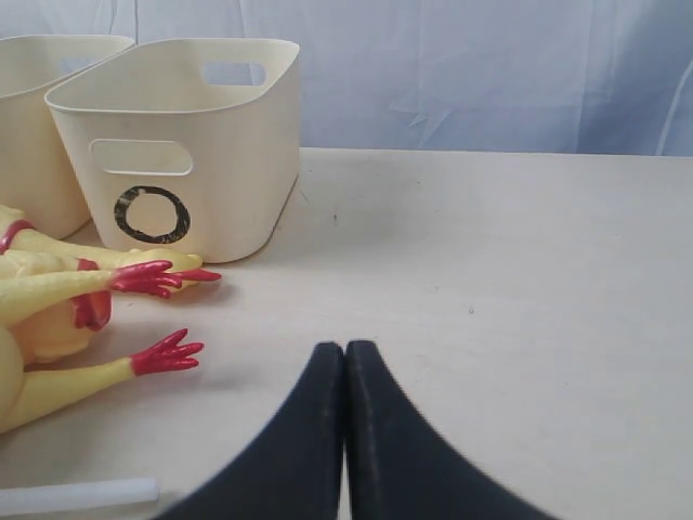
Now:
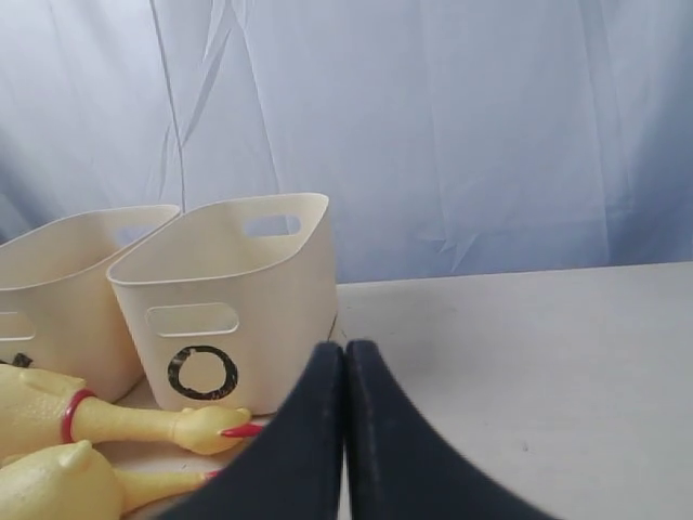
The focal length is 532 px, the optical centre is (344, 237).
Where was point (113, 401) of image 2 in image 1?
[56, 238]
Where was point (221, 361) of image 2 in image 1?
[172, 204]
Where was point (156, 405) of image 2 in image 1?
[101, 244]
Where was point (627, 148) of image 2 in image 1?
[619, 31]
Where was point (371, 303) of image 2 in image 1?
[335, 168]
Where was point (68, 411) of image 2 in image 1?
[4, 240]
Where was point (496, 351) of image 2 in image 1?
[454, 223]
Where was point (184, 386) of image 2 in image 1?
[132, 227]
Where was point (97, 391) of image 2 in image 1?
[38, 225]
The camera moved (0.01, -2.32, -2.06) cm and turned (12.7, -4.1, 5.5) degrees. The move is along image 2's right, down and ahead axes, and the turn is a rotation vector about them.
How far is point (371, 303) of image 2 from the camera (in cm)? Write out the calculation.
Same point in image 1: (335, 168)
Lens distortion: small
Without the rotation = (335, 168) rotated by (-12.7, 4.1, -5.5) degrees = (372, 286)
Parallax in y = 286 - 303 = -17 px
Pixels from centre = 286 - 237 = 49 px
Depth = (focal length * move down - pixels from centre * move ahead) / parallax = (532 * (-2.32) - 49 * (-2.06)) / (-17) = (-1234.24 - (-100.94)) / (-17) = -1133.3 / (-17) = 66.7 cm
